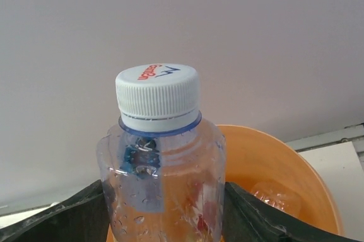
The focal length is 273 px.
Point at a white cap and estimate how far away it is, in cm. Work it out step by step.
Location: (158, 98)
Endpoints: (118, 101), (199, 93)
Span in pixels = √((199 − 118)² + (101 − 93)²) = 81 px
Actual span ≈ 3.0 cm
Distance from the camera = focal length × actual span ÷ span in pixels = 273 × 3.0 ÷ 81 = 10.1 cm
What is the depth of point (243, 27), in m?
0.324
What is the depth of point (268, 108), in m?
0.448
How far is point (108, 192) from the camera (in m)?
0.112
